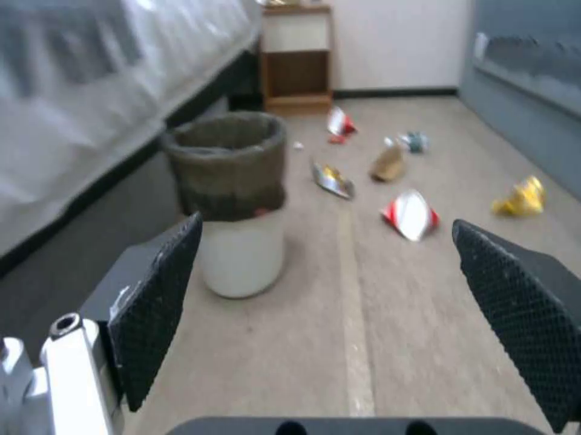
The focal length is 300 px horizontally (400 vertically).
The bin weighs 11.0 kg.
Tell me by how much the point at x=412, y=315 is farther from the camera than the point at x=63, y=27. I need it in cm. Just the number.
13.4
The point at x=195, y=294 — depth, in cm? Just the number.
65.4
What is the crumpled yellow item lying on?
The floor
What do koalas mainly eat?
Eucalyptus leaves
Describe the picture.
A gripper's two dark jaws frame a beige floor with a bin and scattered crumpled litter, between a bed-like surface and a grey-blue side panel.
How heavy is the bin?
The bin weighs 11.0 kg.
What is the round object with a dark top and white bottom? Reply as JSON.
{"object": "trash can"}
